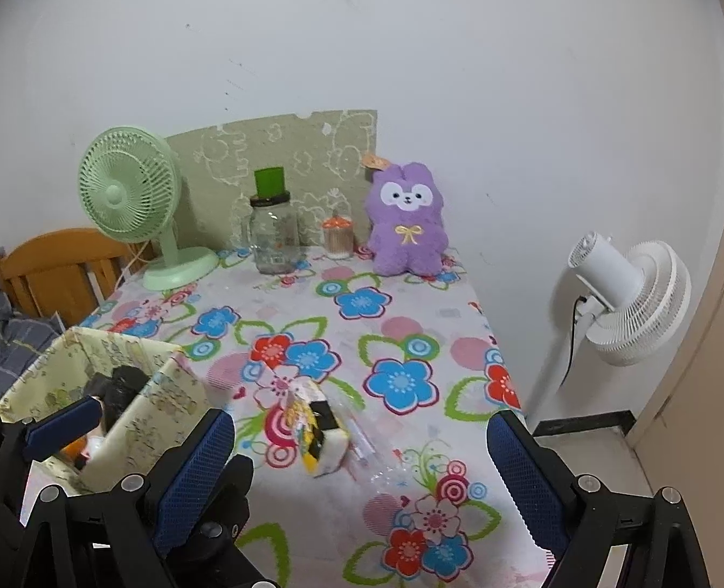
Question: In terms of distance to the camera, which is greater: pixel (382, 526) or pixel (130, 221)?
Answer: pixel (130, 221)

Question: Depth difference? pixel (501, 104) vs. pixel (442, 531). Measure in mm. Just the number.
Answer: 340

Question: please estimate depth for pixel (494, 169)
Measure in mm. Just the number.
Answer: 609

Question: Compute the depth of pixel (174, 88) in camera coordinates. Measure in mm. Just the number.
Answer: 534

Question: Looking at this photo, what's the depth of pixel (263, 288), in mm? Just the number.
Answer: 546

